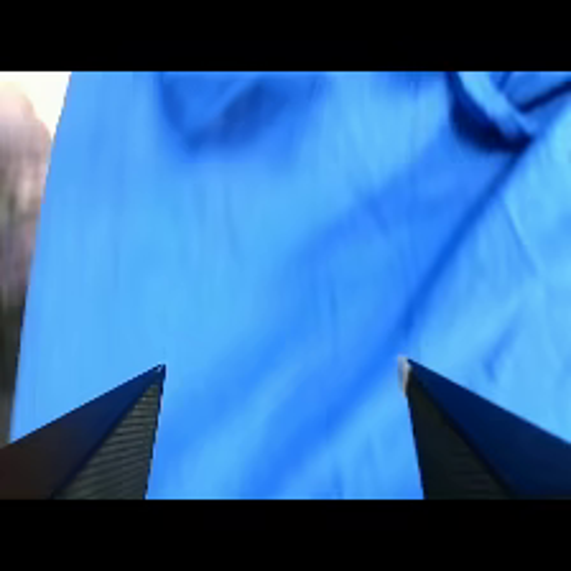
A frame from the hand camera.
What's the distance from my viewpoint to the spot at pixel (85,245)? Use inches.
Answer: 10.4 inches
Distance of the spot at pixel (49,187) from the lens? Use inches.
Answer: 10.2 inches
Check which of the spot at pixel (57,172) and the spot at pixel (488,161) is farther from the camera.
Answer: The spot at pixel (488,161)
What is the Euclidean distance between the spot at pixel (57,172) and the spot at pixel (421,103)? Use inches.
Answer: 6.7 inches
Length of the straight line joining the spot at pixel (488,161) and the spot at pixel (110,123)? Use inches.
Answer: 7.0 inches
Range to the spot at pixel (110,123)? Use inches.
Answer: 10.3 inches
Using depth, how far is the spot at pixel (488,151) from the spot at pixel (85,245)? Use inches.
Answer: 7.7 inches
